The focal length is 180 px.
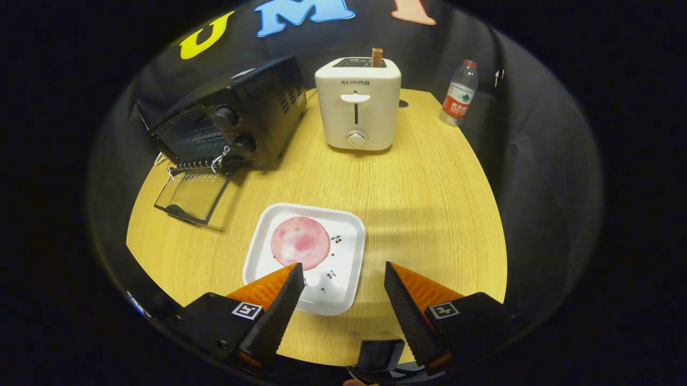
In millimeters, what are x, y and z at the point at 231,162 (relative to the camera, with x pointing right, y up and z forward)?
(-214, 80, 264)

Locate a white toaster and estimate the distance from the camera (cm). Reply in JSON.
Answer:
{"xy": [358, 104], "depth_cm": 21.1}

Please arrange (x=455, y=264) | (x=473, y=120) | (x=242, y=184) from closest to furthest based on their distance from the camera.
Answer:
(x=455, y=264) → (x=242, y=184) → (x=473, y=120)

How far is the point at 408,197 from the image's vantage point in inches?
10.03

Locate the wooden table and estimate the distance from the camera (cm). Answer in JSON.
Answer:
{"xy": [430, 214], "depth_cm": 23.6}

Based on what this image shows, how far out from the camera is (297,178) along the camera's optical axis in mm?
287

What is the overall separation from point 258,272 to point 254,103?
0.884ft

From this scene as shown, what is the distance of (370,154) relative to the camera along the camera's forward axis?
0.308 meters

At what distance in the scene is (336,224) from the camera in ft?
0.778

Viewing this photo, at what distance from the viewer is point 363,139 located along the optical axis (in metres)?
0.264

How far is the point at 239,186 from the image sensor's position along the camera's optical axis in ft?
0.946

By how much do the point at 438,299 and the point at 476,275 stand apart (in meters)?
0.171

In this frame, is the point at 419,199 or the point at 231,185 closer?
the point at 419,199

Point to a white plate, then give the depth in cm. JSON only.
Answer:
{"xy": [343, 236], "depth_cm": 22.7}

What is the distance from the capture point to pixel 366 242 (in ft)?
0.728

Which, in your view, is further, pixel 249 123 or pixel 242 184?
pixel 242 184

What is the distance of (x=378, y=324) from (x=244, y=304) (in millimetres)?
172

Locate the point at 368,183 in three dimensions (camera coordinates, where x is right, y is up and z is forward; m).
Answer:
(0.032, 0.029, 0.272)

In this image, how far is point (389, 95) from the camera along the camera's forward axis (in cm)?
19.5

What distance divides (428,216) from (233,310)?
25.2 cm

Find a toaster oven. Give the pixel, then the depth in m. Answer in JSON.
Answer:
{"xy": [236, 123], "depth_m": 0.186}

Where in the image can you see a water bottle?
[459,94]
